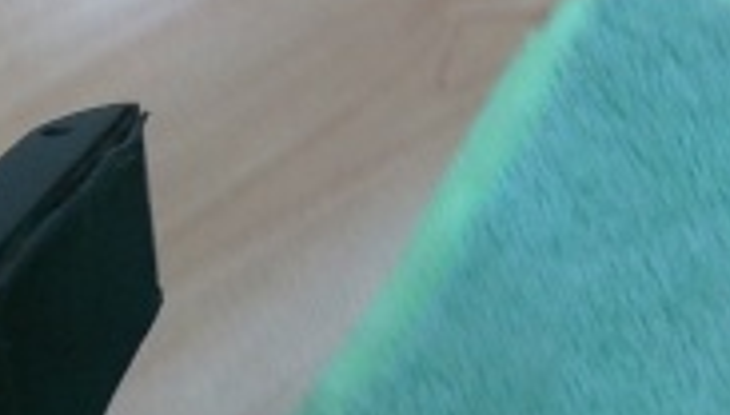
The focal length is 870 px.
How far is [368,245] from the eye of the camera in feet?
0.530

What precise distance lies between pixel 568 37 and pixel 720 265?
0.193 ft

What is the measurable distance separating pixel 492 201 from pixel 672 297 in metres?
0.037

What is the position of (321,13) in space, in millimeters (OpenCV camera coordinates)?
(-9, -43, 190)

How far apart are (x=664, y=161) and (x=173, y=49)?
0.105 meters

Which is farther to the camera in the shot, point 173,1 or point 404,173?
point 173,1

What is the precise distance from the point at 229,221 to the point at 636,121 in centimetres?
8.3

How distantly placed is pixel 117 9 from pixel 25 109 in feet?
0.100

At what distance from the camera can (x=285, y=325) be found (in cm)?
15.5

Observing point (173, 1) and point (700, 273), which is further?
point (173, 1)

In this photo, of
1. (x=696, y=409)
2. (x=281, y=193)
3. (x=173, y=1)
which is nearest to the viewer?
(x=696, y=409)

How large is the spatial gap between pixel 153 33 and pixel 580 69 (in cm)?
9.2

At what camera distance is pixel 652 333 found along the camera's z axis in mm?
151

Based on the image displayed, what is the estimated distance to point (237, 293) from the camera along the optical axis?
0.158 m

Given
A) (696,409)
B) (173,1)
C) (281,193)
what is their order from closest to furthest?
(696,409)
(281,193)
(173,1)

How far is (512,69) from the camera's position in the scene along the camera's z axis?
0.180 metres

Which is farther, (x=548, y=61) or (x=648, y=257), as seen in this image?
(x=548, y=61)

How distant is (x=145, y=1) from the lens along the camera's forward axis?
193 mm

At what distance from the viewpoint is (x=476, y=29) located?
0.185 metres

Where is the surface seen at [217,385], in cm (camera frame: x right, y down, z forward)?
(-2.5, 3.0, 15.0)

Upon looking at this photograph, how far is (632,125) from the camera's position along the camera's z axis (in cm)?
17.2

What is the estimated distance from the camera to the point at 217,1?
0.193m

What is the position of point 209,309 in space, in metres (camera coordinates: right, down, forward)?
(-0.027, 0.018, 0.157)
